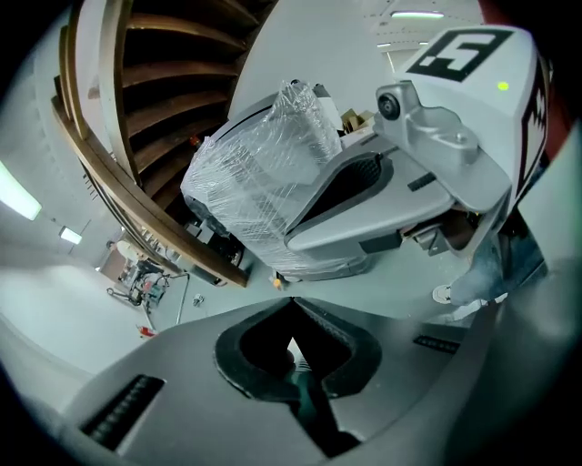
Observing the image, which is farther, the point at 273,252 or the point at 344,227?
the point at 273,252

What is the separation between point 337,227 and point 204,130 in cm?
172.7

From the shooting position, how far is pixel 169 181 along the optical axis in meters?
1.13

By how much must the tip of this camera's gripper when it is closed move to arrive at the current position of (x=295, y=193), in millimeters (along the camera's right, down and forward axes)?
(8, -200, 389)

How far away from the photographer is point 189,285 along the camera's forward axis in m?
1.98

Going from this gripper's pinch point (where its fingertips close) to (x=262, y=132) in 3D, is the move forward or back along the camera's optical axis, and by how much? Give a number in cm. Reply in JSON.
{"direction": "forward", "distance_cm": 24.2}

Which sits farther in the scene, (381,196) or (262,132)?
(262,132)

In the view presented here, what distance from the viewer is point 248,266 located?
155.4 cm

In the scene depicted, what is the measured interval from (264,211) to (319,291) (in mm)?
782

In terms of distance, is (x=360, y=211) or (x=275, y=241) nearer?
(x=360, y=211)

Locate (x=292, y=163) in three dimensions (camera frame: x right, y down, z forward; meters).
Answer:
(0.006, -0.230, 0.426)

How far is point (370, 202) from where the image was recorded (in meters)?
0.07

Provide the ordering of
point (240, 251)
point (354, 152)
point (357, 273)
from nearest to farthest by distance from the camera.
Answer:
1. point (354, 152)
2. point (357, 273)
3. point (240, 251)

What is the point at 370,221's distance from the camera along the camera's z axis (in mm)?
65

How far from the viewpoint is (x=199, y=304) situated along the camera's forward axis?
5.143ft

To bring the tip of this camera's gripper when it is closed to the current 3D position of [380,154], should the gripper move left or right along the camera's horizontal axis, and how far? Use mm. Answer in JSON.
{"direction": "right", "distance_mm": 53}

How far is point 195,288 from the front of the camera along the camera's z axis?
183.0cm

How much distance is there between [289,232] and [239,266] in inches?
67.32

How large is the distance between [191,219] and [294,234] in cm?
168.6

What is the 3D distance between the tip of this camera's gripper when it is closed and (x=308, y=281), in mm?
1067

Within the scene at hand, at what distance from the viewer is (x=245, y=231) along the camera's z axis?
0.69 m

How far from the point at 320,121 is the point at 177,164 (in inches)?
55.18

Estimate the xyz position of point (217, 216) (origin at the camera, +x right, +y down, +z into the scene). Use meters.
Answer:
(-0.366, -0.085, 0.644)

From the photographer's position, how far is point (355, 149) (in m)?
0.10

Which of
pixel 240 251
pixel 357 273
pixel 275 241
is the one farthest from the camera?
pixel 240 251

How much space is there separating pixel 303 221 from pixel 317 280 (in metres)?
1.07

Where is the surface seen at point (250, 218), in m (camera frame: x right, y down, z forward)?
(-0.180, -0.063, 0.603)
